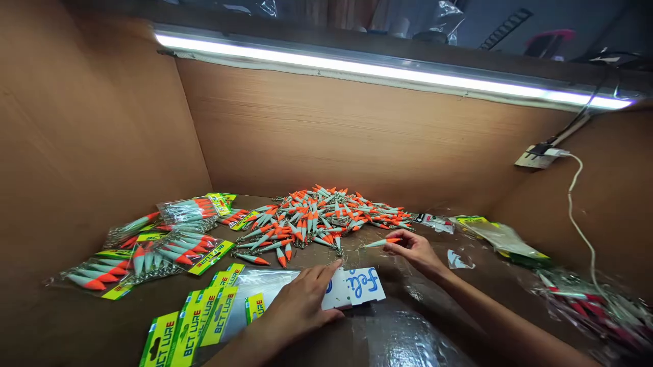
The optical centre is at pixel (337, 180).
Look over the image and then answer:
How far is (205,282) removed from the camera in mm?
329

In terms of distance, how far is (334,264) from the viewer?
32.5 cm

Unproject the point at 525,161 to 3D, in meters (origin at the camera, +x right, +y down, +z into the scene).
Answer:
(0.610, -0.081, 0.523)

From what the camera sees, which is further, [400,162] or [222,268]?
[400,162]

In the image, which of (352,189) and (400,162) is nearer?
(400,162)

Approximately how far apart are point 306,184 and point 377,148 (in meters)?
0.337

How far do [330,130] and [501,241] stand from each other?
75.1 cm

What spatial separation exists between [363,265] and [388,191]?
36.1 cm

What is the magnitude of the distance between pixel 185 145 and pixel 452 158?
85.4 cm

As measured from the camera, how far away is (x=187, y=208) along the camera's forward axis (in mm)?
429

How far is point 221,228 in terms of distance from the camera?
1.562 feet

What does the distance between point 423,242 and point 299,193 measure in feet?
1.441

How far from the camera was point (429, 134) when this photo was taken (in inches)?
20.17

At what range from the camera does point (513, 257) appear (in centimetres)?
48.0

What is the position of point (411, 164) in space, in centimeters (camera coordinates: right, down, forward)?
(26.7, -7.2, 57.7)

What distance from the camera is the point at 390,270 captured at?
0.412 m

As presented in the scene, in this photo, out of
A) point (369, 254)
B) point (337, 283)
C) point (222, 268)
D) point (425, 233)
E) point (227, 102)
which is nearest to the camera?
point (337, 283)

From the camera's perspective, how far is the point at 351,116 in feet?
1.682

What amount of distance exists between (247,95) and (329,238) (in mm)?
638

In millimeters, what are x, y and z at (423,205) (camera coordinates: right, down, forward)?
(357, 142, 671)

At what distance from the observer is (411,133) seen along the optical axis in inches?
20.19

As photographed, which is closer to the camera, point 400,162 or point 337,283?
point 337,283

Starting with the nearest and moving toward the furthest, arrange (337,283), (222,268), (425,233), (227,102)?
(337,283) < (222,268) < (227,102) < (425,233)
